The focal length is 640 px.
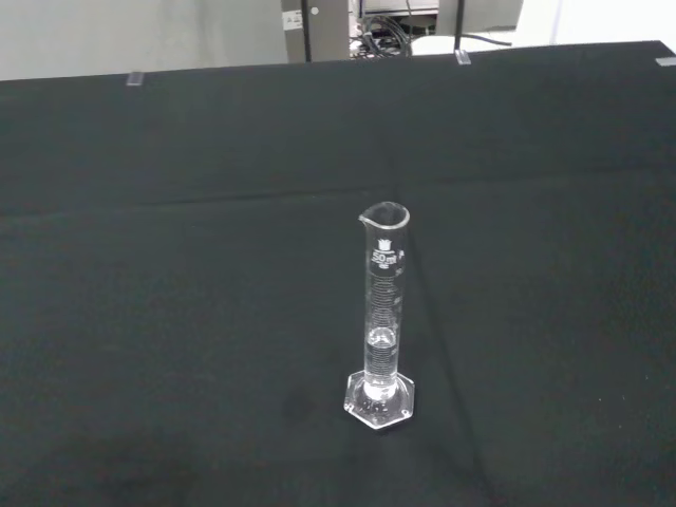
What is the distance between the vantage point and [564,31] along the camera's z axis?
159.1 cm

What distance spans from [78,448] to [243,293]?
201mm

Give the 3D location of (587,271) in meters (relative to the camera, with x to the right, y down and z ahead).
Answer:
(0.247, 0.017, 0.650)

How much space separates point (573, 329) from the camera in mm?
595

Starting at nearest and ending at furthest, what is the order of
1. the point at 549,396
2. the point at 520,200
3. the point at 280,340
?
the point at 549,396 → the point at 280,340 → the point at 520,200

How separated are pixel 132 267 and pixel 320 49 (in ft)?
5.794

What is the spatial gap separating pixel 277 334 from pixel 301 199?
8.12 inches

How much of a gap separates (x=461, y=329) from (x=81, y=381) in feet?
1.109

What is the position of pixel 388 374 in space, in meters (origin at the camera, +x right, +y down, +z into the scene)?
(0.037, 0.094, 0.504)

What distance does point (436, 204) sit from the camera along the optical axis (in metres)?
0.736

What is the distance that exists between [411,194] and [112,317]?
13.86 inches

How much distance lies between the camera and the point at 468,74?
38.11 inches

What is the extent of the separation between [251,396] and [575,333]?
0.969 ft

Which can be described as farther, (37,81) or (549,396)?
(37,81)

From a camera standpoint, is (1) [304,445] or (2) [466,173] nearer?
(1) [304,445]

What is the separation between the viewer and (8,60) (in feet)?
5.947

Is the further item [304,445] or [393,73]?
[393,73]

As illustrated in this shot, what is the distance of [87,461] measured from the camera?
0.504 meters

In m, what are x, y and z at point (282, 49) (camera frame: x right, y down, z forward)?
(-0.180, -0.638, 2.008)

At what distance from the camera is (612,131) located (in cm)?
84.3

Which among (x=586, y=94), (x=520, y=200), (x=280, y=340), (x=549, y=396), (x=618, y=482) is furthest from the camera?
(x=586, y=94)

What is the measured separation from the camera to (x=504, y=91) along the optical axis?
928 millimetres

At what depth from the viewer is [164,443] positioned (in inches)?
20.25
